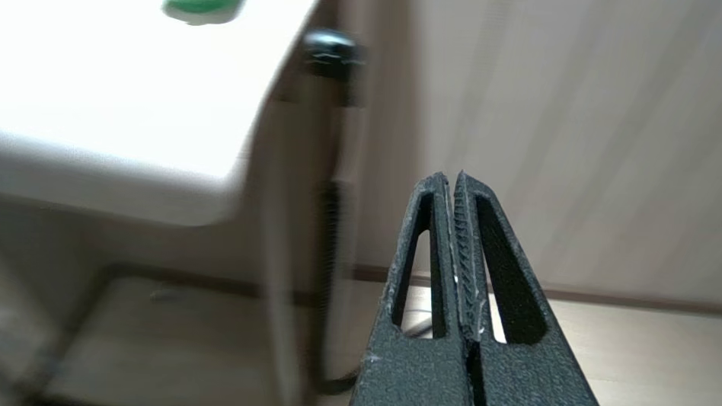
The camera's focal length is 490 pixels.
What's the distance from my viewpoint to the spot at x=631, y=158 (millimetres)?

679 millimetres

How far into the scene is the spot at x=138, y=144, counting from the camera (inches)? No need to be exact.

9 inches

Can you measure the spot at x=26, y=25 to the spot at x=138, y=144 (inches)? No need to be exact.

5 inches

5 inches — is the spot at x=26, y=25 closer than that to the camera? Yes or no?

No

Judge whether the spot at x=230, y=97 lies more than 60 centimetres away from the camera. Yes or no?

No

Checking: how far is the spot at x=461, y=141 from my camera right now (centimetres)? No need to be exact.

71 centimetres

